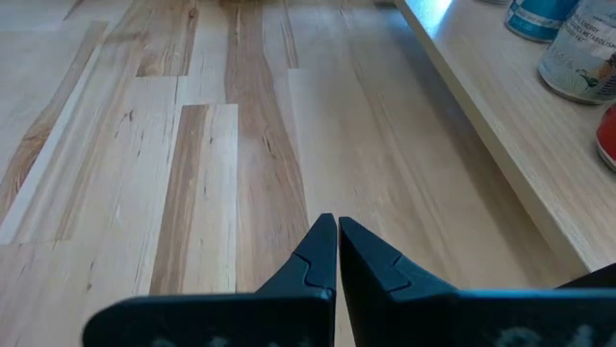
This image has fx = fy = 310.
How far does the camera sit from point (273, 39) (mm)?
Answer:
322 mm
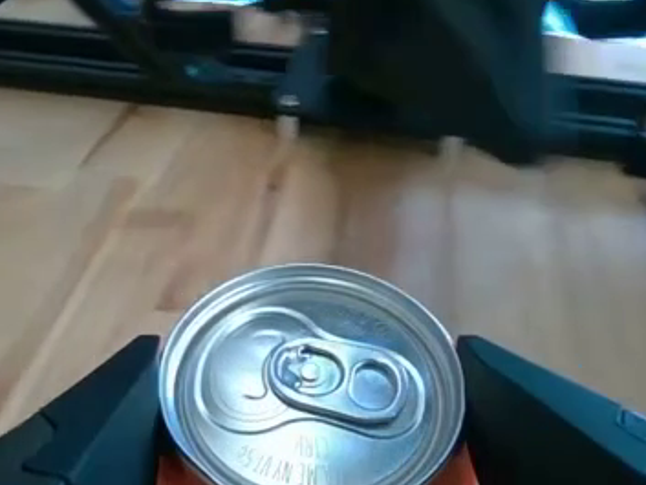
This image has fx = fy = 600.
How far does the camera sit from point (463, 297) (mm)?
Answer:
304 mm
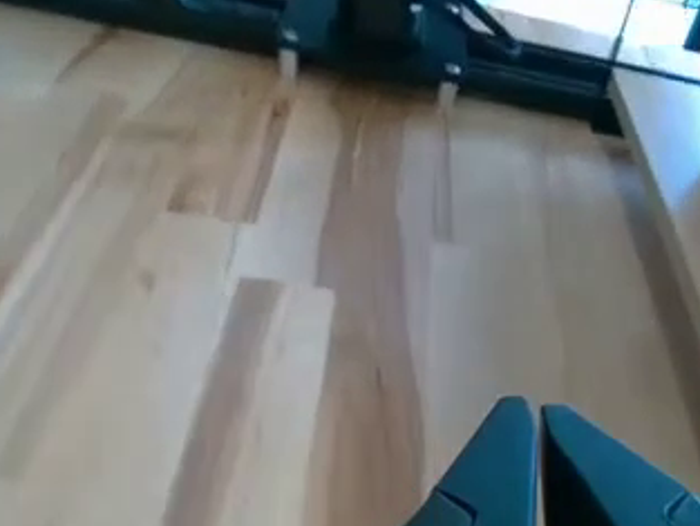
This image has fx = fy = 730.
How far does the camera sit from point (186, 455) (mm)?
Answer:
271 mm
